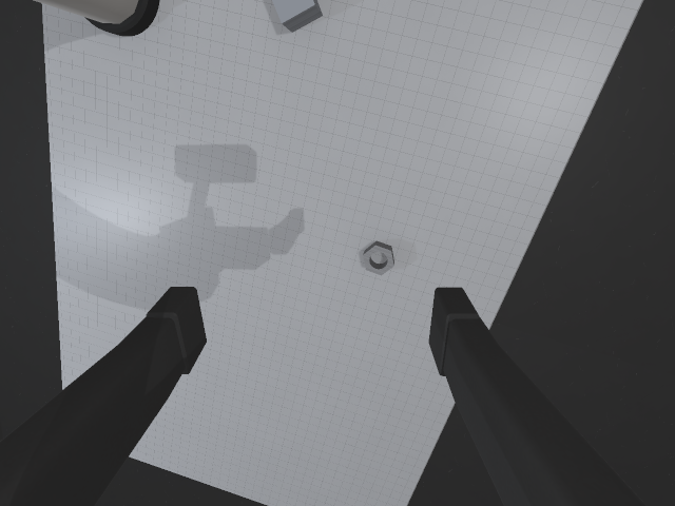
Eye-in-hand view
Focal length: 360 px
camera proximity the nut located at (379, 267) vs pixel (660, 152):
nut located at (379, 267)
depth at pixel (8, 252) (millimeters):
1430
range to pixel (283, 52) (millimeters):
367
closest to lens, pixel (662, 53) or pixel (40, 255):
pixel (662, 53)
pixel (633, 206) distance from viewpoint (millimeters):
1001
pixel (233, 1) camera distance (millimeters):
359
